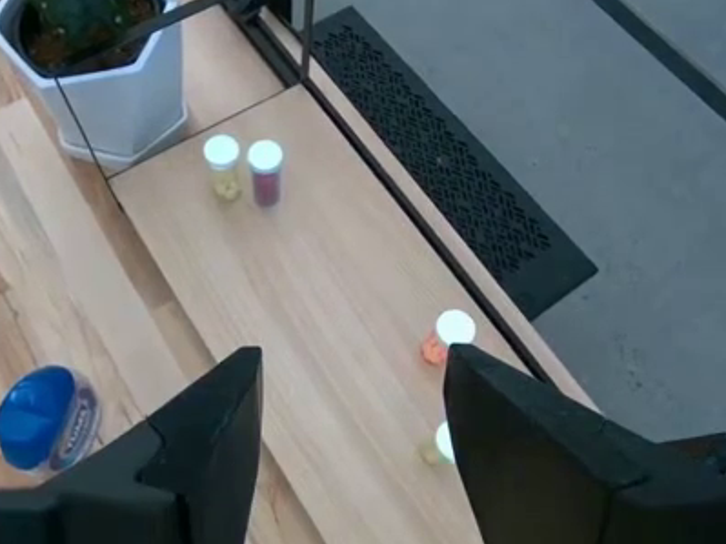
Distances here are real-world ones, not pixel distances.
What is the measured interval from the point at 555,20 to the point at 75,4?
5.849ft

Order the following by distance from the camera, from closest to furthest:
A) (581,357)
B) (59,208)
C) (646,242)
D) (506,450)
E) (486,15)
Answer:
(506,450), (59,208), (581,357), (646,242), (486,15)

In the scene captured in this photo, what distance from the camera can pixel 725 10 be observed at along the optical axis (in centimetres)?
198.0

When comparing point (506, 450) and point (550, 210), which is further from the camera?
point (550, 210)

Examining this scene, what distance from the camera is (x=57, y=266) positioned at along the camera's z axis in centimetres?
49.3

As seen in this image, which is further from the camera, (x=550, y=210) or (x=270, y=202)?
(x=550, y=210)

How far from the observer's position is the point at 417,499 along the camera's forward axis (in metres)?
0.418

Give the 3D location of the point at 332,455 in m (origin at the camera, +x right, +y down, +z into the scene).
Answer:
(-0.023, 0.132, 0.421)

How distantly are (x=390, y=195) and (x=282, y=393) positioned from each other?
0.633 ft

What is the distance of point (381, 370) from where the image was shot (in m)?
0.450

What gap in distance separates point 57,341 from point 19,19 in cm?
26.0

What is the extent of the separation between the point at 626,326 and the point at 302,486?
49.99 inches

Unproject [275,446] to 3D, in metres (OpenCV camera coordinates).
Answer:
(-0.064, 0.126, 0.418)

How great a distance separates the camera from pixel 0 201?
1.670ft

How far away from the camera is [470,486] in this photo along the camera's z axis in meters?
0.096

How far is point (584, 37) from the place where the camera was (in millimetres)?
1865

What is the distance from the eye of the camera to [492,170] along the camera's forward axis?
3.035 feet

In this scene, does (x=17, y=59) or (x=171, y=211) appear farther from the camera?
(x=171, y=211)

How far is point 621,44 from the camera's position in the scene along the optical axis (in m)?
1.870

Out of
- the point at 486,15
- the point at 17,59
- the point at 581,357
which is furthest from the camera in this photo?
the point at 486,15

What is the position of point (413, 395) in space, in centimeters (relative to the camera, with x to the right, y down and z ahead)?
(3.6, 9.2, 44.6)

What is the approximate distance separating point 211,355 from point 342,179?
18.7 centimetres

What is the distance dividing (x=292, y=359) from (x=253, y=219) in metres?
0.123
